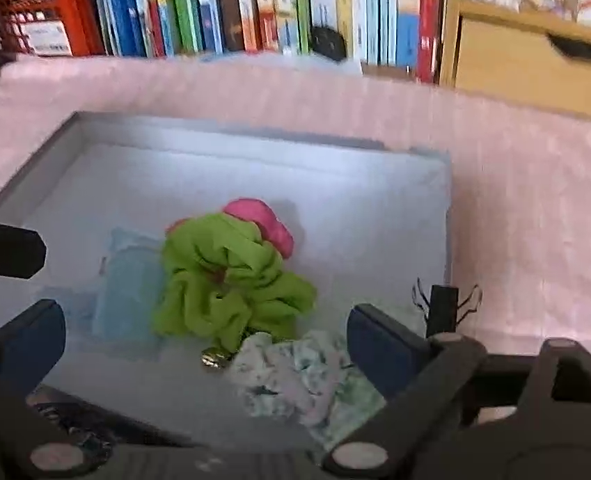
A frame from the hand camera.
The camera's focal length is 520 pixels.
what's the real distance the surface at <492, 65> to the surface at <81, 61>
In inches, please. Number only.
16.4
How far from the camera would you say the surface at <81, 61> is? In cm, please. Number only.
50.0
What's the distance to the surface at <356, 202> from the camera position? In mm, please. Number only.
352
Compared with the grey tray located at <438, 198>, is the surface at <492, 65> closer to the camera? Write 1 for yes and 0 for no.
0
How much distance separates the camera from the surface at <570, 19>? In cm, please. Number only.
38.2
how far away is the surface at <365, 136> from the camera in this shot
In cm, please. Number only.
41.1
